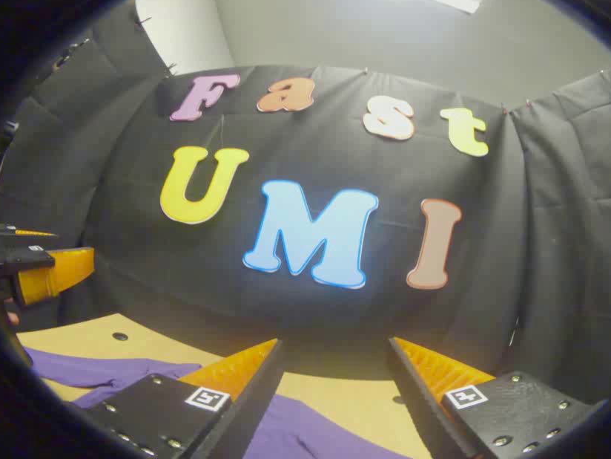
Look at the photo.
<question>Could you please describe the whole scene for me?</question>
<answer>Colourful cut-out letters spelling "Fast UMI" are fixed to a black backdrop. In front of it is a light tan table with purple fabric on it. Black and orange gripper fingers reach in from the bottom, and part of another similar device shows at the left edge.</answer>
<question>what is distance between the spot at (388, 226) and the spot at (268, 292)
In cm, please. Round it.</question>
<answer>around 40 cm</answer>
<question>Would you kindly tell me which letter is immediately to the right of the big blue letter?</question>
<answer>The letter I.</answer>
<question>please estimate depth for the spot at (185, 315)
In cm, please. Round it.</question>
<answer>around 65 cm</answer>
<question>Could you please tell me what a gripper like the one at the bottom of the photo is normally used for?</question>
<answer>It is normally used for grasping and holding objects.</answer>
<question>Work out how far the table @ (158, 342) is from the spot at (418, 193). In cm, please. Round it.</question>
<answer>around 98 cm</answer>
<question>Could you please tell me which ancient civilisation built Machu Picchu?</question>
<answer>Machu Picchu was built by the Inca civilisation.</answer>
